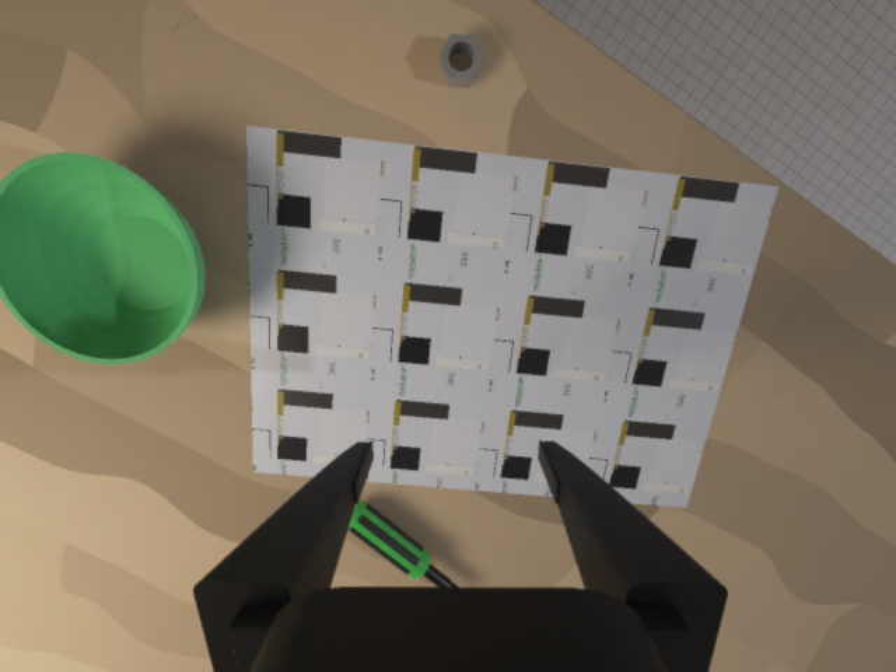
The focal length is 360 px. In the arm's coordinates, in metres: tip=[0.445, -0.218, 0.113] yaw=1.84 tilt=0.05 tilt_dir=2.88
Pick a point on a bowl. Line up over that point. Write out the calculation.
Bowl: at (95, 259)
Going straight down, the gripper lands at: (452, 390)
Error right in the image ≈ -0.201 m
Error up in the image ≈ 0.083 m
Image right, in the arm's axes = (cos(yaw), sin(yaw)) = (cos(1.84), sin(1.84)) = (-0.266, 0.964)
Image up, in the arm's axes = (-sin(yaw), cos(yaw)) = (-0.964, -0.266)
Move = error right × image right + error up × image up = -0.201 × (-0.266, 0.964) + 0.083 × (-0.964, -0.266) = (-0.027, -0.216) m
New position = tip + move = (0.445, -0.218) + (-0.027, -0.216) = (0.418, -0.434) m
Length of the move = √((-0.027)² + (-0.216)²) = 0.218 m
Lined up before moving (within 0.02 m)? 0.218 ≥ 0.02, so no
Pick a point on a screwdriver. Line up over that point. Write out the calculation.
Screwdriver: at (394, 545)
Going straight down, the gripper lands at: (452, 390)
Error right in the image ≈ -0.039 m
Error up in the image ≈ -0.098 m
Image right, in the arm's axes = (cos(yaw), sin(yaw)) = (cos(1.84), sin(1.84)) = (-0.266, 0.964)
Image up, in the arm's axes = (-sin(yaw), cos(yaw)) = (-0.964, -0.266)
Move = error right × image right + error up × image up = -0.039 × (-0.266, 0.964) + (-0.098) × (-0.964, -0.266) = (0.105, -0.012) m
New position = tip + move = (0.445, -0.218) + (0.105, -0.012) = (0.550, -0.230) m
Length of the move = √(0.105² + (-0.012)²) = 0.106 m
Lined up before moving (within 0.02 m)? 0.106 ≥ 0.02, so no
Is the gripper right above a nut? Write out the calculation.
Nut: at (465, 48)
Going straight down, the gripper lands at: (452, 390)
Error right in the image ≈ 0.009 m
Error up in the image ≈ 0.186 m
Image right, in the arm's axes = (cos(yaw), sin(yaw)) = (cos(1.84), sin(1.84)) = (-0.266, 0.964)
Image up, in the arm's axes = (-sin(yaw), cos(yaw)) = (-0.964, -0.266)
Move = error right × image right + error up × image up = 0.009 × (-0.266, 0.964) + 0.186 × (-0.964, -0.266) = (-0.182, -0.041) m
New position = tip + move = (0.445, -0.218) + (-0.182, -0.041) = (0.263, -0.259) m
Length of the move = √((-0.182)² + (-0.041)²) = 0.187 m
Lined up (within 0.02 m)? 0.187 ≥ 0.02, so no
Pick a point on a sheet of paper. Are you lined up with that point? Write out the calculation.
Sheet of paper: at (489, 312)
Going straight down, the gripper lands at: (452, 390)
Error right in the image ≈ 0.023 m
Error up in the image ≈ 0.050 m
Image right, in the arm's axes = (cos(yaw), sin(yaw)) = (cos(1.84), sin(1.84)) = (-0.266, 0.964)
Image up, in the arm's axes = (-sin(yaw), cos(yaw)) = (-0.964, -0.266)
Move = error right × image right + error up × image up = 0.023 × (-0.266, 0.964) + 0.050 × (-0.964, -0.266) = (-0.054, 0.009) m
New position = tip + move = (0.445, -0.218) + (-0.054, 0.009) = (0.391, -0.209) m
Length of the move = √((-0.054)² + 0.009²) = 0.055 m
Lined up (within 0.02 m)? 0.055 ≥ 0.02, so no
